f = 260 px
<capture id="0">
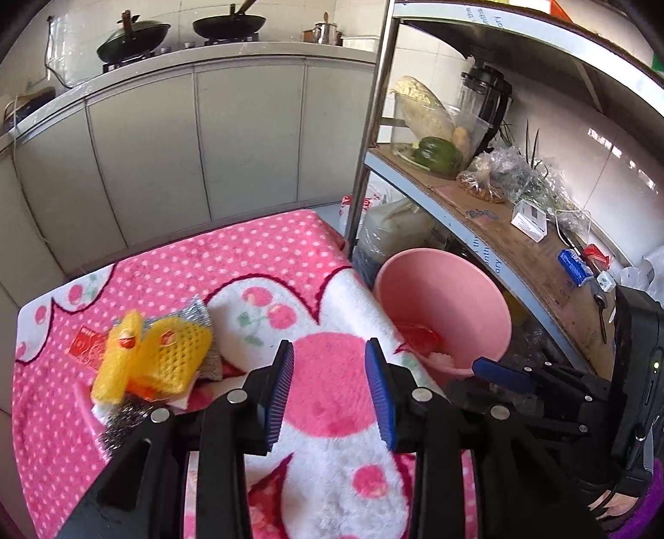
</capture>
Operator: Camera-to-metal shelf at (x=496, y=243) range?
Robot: roughly 37.0 centimetres
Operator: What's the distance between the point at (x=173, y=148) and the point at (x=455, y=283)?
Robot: roughly 94.3 centimetres
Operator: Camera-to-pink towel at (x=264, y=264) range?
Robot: roughly 31.5 centimetres
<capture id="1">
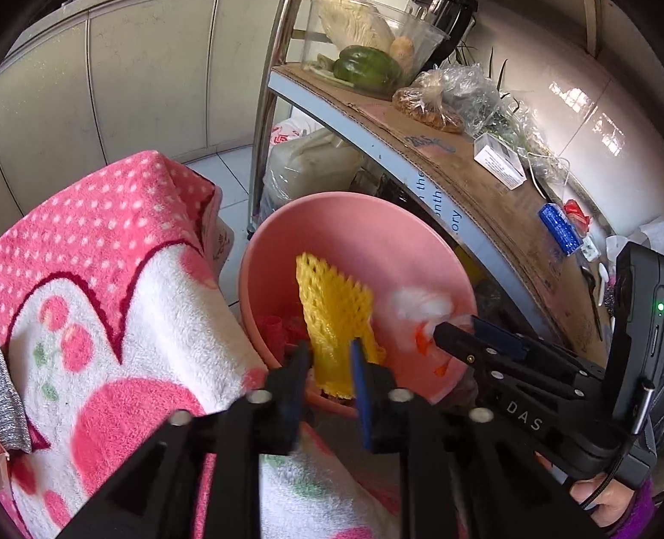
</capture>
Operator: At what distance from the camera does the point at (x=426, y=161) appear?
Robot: roughly 25.7 centimetres
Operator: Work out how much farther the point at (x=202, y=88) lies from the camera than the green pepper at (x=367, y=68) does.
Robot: roughly 34.5 centimetres
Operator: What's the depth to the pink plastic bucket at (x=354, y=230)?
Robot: roughly 30.8 centimetres
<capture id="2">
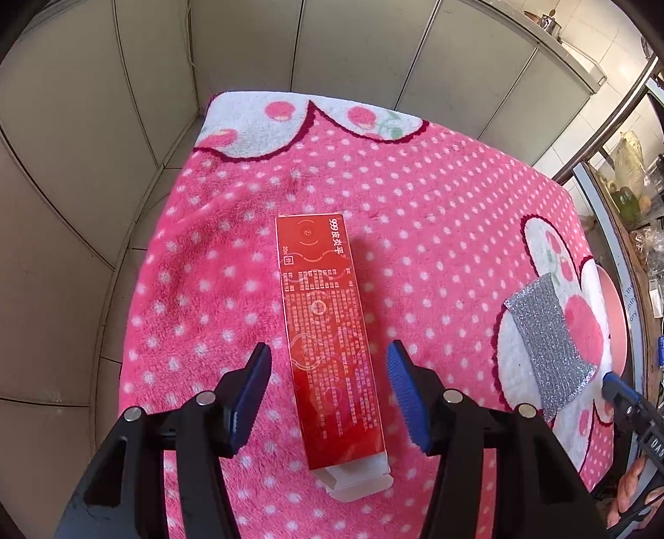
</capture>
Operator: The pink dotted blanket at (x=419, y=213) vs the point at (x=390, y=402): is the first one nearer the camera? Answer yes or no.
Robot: no
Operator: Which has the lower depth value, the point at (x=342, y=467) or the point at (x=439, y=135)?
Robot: the point at (x=342, y=467)
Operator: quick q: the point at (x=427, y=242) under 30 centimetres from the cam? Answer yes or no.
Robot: yes
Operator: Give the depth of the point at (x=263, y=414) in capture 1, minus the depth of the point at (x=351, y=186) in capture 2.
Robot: -12.9 centimetres
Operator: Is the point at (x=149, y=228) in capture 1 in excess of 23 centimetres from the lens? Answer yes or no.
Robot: no
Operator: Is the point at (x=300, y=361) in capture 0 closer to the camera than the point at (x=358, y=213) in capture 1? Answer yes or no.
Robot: yes
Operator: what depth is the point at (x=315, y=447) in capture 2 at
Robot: roughly 10.0 centimetres
